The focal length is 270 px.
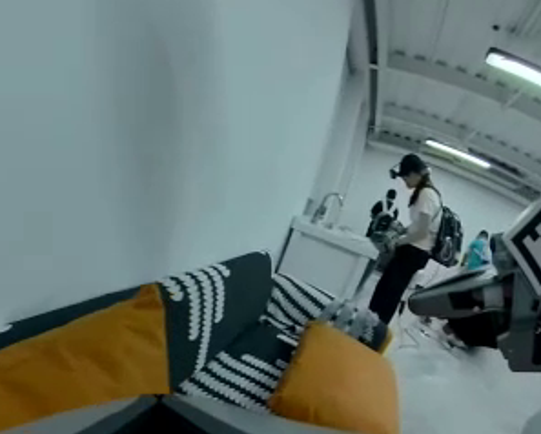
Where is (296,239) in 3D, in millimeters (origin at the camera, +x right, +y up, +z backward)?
(155, -134, -1725)

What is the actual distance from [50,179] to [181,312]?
0.434 meters

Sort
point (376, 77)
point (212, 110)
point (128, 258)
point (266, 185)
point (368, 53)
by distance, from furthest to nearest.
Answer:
point (376, 77) → point (368, 53) → point (266, 185) → point (212, 110) → point (128, 258)

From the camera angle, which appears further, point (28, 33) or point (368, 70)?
point (368, 70)

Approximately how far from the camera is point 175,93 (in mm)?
500

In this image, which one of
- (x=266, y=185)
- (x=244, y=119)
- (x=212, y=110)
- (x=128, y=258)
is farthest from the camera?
(x=266, y=185)

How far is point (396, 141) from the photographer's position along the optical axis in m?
5.355

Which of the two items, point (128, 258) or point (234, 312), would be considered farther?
point (234, 312)

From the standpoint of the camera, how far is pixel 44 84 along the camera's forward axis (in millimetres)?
261

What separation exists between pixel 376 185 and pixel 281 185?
4527mm

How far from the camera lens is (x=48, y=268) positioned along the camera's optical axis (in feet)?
1.038

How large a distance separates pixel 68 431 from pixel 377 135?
5.952 metres

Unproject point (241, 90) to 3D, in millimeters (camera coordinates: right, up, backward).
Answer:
(-61, 333, -726)

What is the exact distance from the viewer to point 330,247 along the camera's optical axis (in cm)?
167.0

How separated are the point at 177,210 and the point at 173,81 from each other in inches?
10.77

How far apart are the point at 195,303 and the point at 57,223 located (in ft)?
1.424

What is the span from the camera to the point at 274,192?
3.964ft

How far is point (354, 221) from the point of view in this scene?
5.333 m

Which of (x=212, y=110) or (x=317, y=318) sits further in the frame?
(x=317, y=318)

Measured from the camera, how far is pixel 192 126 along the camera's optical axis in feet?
1.883

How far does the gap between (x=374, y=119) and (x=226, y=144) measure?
4.961 metres

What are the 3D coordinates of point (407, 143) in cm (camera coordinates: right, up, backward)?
(252.0, 136.0, -528.5)

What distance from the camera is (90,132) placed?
0.345 metres
